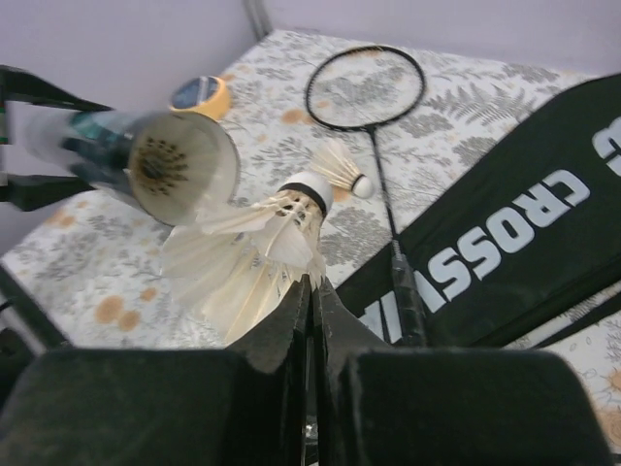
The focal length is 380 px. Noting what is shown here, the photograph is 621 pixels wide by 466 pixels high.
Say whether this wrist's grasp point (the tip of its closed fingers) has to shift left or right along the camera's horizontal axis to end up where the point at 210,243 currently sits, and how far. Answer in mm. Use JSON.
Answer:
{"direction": "left", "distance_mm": 41}

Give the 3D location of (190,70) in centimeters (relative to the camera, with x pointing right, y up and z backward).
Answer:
(-25.7, 34.7, -78.5)

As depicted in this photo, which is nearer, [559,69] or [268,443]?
[268,443]

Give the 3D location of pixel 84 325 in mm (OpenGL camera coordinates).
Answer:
(-291, -112, -478)

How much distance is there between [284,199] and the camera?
15.3 centimetres

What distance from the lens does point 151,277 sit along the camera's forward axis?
500mm

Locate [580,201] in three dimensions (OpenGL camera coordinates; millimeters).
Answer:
(290, 39, -410)

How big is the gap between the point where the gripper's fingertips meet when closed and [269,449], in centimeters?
9.7

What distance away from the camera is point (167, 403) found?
31mm

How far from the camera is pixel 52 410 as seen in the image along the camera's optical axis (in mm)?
31

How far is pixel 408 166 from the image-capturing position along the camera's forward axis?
513mm

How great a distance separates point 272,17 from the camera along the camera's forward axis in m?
0.84

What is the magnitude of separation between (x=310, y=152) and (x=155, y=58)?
1.292ft

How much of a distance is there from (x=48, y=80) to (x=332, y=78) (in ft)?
1.53

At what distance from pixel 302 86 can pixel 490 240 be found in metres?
0.44

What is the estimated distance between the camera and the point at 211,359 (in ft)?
0.11

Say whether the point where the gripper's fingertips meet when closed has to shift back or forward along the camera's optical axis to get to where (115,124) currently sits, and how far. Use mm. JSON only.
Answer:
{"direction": "forward", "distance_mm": 80}

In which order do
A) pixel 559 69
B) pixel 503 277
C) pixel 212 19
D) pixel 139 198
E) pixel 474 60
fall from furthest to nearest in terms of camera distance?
pixel 212 19 > pixel 474 60 > pixel 559 69 > pixel 503 277 > pixel 139 198

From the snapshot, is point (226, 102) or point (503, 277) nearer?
point (503, 277)

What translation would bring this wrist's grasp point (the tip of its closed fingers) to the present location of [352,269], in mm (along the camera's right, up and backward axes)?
(46, -18, -289)

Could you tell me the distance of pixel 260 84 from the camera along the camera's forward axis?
0.72 m

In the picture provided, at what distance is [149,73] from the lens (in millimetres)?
721

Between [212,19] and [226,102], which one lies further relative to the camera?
[212,19]

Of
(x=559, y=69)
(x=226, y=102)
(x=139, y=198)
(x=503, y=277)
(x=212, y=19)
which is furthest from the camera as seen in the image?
(x=212, y=19)

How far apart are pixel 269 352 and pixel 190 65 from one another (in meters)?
0.84

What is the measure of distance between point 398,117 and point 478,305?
31.9 cm

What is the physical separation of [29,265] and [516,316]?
0.66 m
